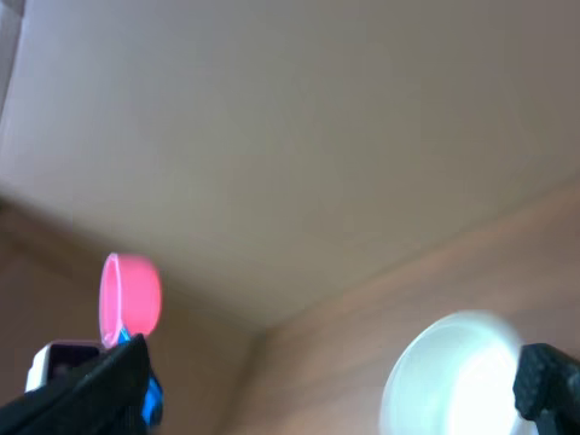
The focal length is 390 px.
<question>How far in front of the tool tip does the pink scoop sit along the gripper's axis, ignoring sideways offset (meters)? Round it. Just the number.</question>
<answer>0.17</answer>
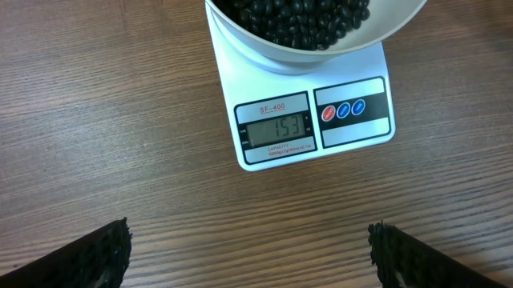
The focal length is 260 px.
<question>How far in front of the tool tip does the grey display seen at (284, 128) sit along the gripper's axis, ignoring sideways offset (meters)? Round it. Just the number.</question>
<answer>0.15</answer>
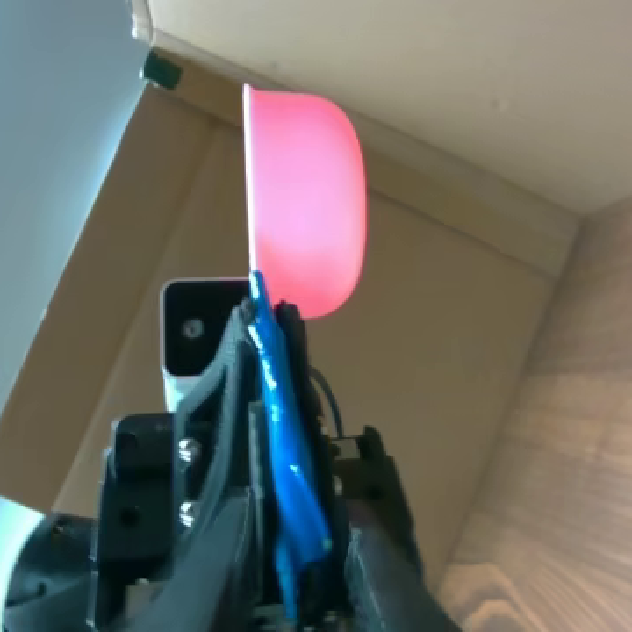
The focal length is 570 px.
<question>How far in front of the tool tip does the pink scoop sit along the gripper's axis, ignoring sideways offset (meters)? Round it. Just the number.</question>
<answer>0.08</answer>
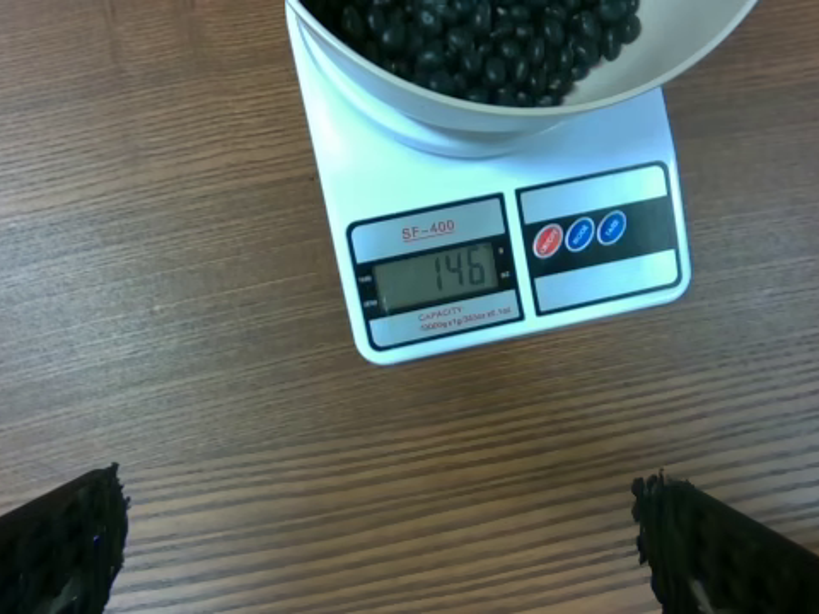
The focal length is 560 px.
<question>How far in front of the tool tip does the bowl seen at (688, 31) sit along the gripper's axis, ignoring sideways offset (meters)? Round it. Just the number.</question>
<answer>0.13</answer>
